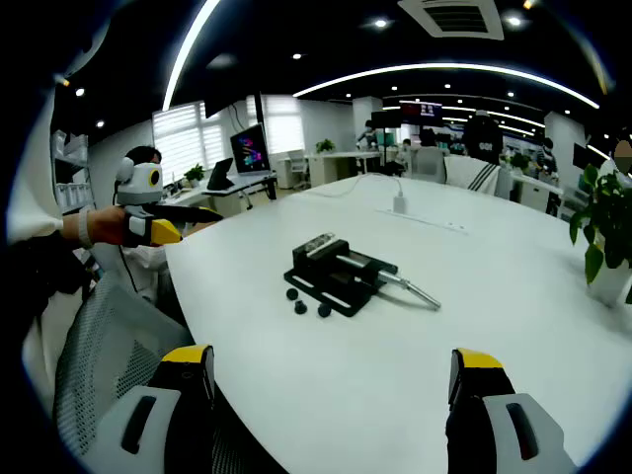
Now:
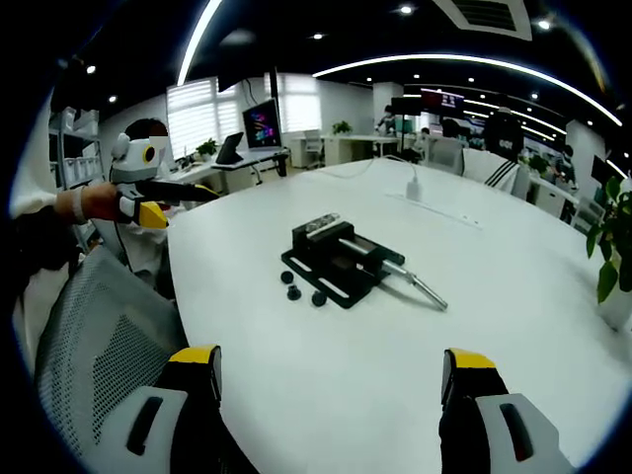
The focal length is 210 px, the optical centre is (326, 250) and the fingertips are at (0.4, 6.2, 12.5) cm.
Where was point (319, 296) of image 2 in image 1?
[324, 308]
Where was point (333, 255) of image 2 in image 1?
[332, 270]
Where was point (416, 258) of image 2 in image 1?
[408, 266]
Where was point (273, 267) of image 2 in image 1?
[276, 286]
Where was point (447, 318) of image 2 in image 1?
[441, 317]
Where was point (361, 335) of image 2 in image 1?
[366, 339]
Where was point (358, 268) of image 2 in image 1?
[357, 280]
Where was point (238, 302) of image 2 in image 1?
[247, 320]
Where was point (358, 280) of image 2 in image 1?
[358, 291]
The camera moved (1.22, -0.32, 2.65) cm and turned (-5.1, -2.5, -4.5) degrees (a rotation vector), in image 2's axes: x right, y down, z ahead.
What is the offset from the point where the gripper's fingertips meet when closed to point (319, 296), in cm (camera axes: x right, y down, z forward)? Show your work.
In image 1: (324, 308)
Lens distortion: small
Corrected for the turn = (324, 308) rotated by (5.1, 2.5, 4.5) degrees = (329, 288)
Shift in x = 329 - 319 = 10 px
Pixels from centre = 329 - 326 = 3 px
Depth = (focal length × move right - pixels from centre × move ahead) / shift = (210 × 1.22 - 3 × 2.65) / 10 = (256.2 - 7.95) / 10 = 248.25 / 10 = 24.8 cm
Right of the camera = (x - centre x) × depth / focal length = (319 - 326) × 24.8 / 210 = -0.8 cm
Down from the camera = (y - centre y) × depth / focal length = (296 - 250) × 24.8 / 210 = 5.4 cm
Offset = (right, down, depth) - fingertips = (-0.8, 5.4, 24.8) - (0.4, 6.2, 12.5) = (-1.2, -0.8, 12.3) cm
Would the fingertips close on that exact spot? no
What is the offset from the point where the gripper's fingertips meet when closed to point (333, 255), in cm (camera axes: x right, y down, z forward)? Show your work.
In image 1: (332, 270)
Lens distortion: small
Corrected for the turn = (332, 270) rotated by (5.1, 2.5, 4.5) degrees = (340, 252)
Shift in x = 340 - 333 = 7 px, too small to triangulate
Depth by eye ≈ 29.3 cm
Right of the camera = (x - centre x) × depth / focal length = (333 - 326) × 29.3 / 210 = 1.0 cm
Down from the camera = (y - centre y) × depth / focal length = (255 - 250) × 29.3 / 210 = 0.7 cm
Offset = (right, down, depth) - fingertips = (1.0, 0.7, 29.3) - (0.4, 6.2, 12.5) = (0.6, -5.5, 16.8) cm
Would the fingertips close on that exact spot? no
